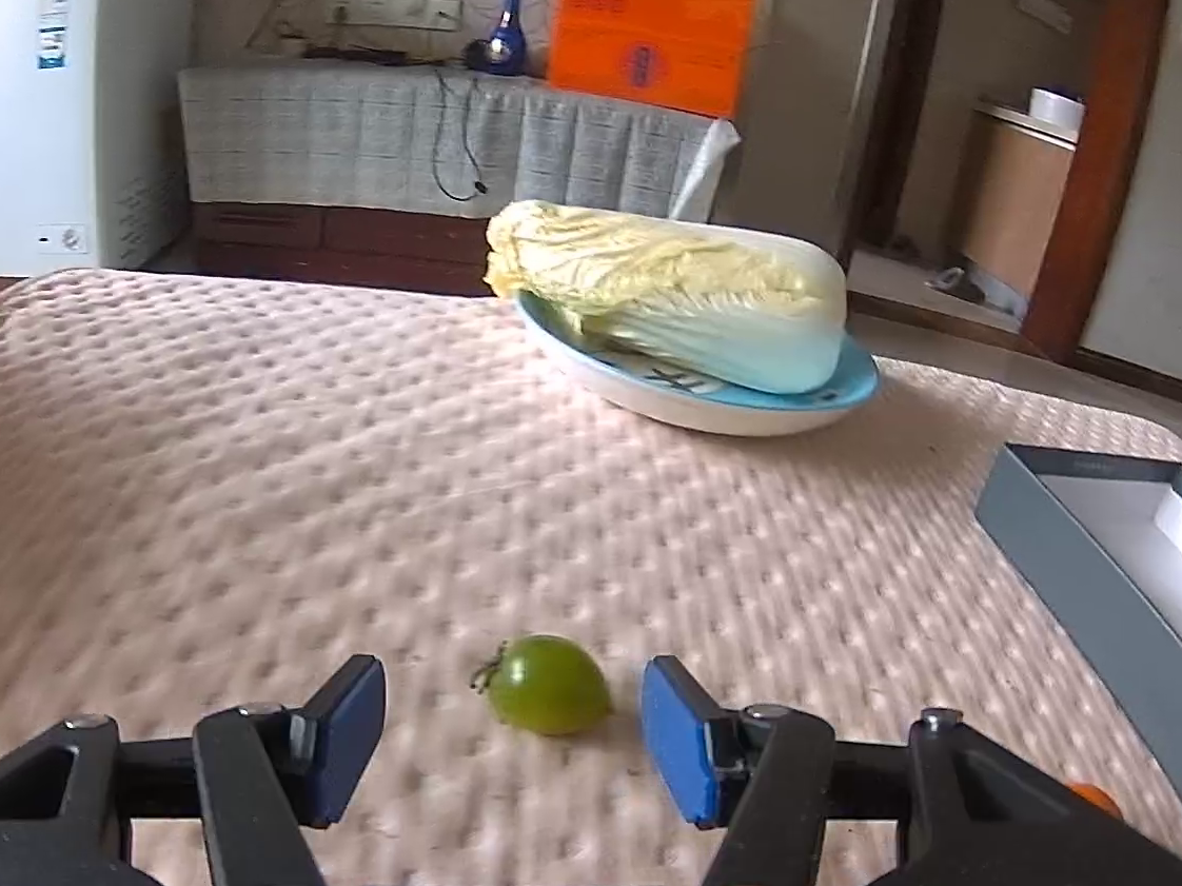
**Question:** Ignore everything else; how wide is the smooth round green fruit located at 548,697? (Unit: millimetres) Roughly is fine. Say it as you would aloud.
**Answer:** Thirty-three millimetres

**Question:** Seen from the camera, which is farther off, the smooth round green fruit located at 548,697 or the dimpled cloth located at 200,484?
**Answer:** The dimpled cloth

